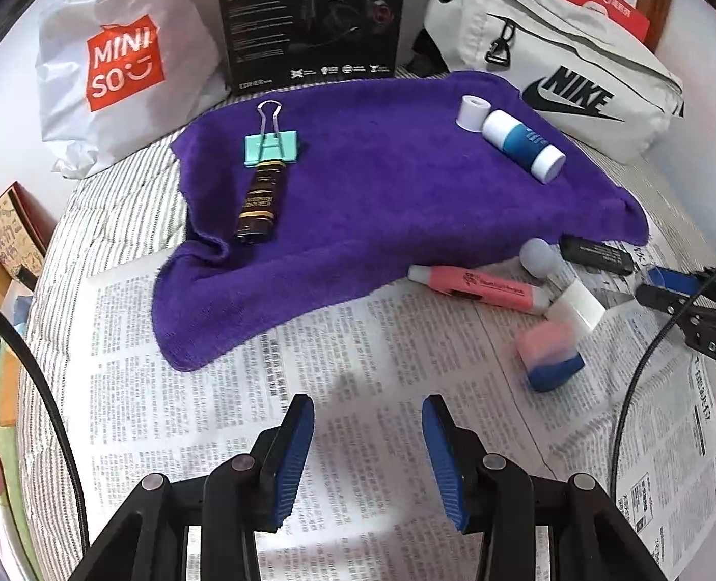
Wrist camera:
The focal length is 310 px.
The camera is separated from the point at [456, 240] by 16 centimetres.
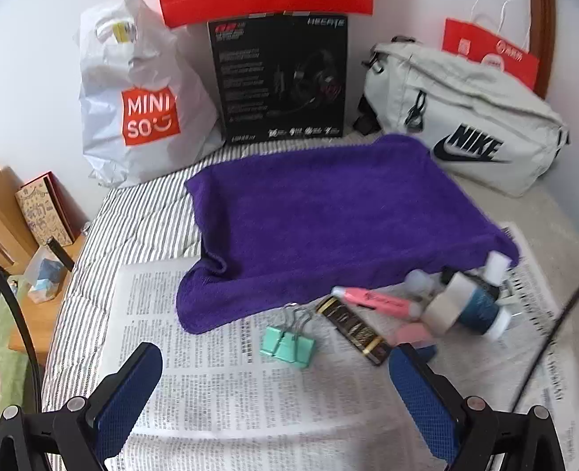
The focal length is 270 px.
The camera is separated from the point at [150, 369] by 9 centimetres.
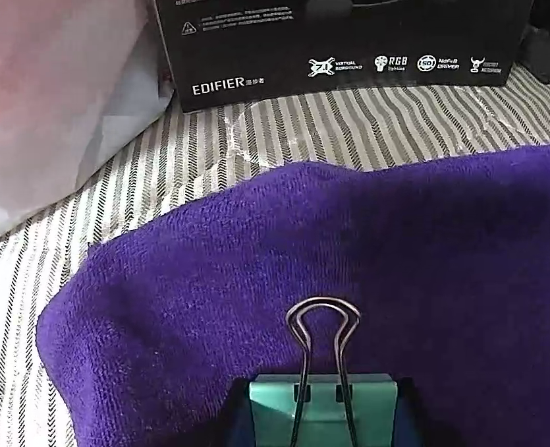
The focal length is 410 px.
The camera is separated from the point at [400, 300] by 14 centimetres.
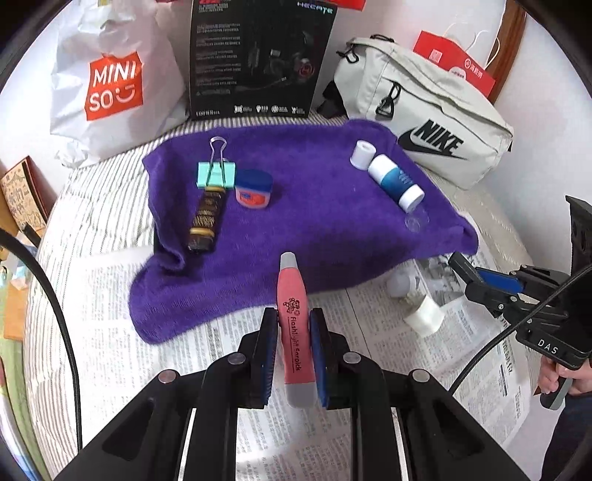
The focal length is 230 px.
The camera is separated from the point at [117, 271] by 16 centimetres.
